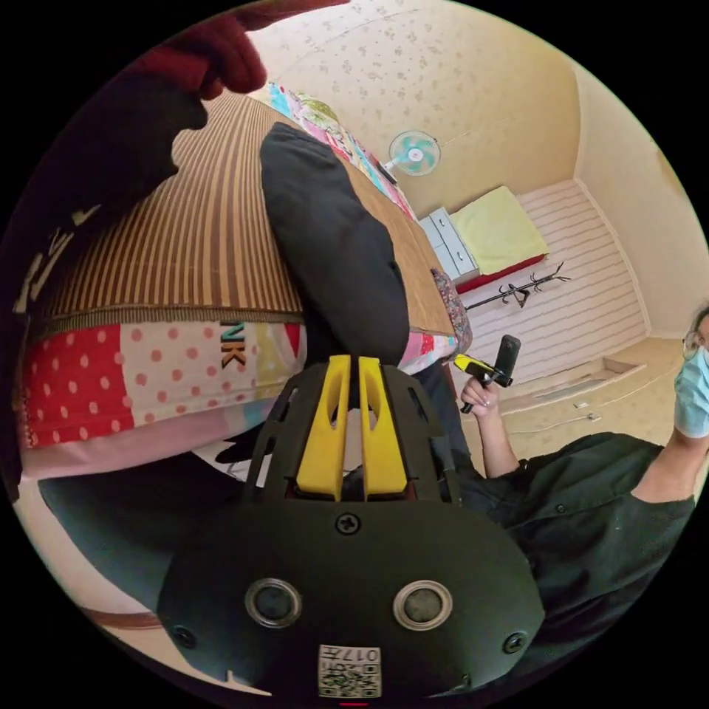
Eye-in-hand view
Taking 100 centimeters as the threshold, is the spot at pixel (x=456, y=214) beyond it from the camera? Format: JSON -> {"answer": true}
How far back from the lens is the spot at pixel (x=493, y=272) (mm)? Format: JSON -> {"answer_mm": 2142}
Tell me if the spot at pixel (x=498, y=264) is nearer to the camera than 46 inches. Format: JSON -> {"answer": false}
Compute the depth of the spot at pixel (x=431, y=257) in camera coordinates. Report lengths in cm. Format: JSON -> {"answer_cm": 130.2}
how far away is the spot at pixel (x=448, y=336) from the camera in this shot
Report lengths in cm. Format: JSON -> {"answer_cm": 100.7}
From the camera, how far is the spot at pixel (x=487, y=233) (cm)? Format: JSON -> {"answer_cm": 201.3}
